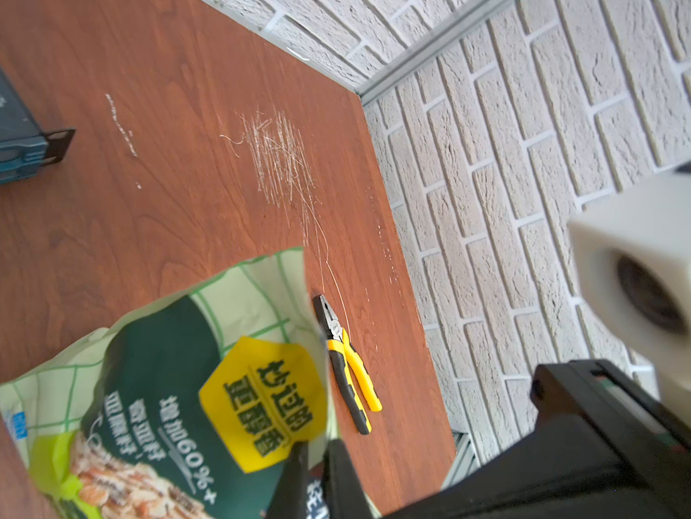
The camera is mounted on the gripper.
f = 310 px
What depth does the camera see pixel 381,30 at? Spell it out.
twenty-five inches

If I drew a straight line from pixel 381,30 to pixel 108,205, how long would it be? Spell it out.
twenty-three inches

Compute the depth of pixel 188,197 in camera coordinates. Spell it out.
thirteen inches

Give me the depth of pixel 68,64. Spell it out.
ten inches

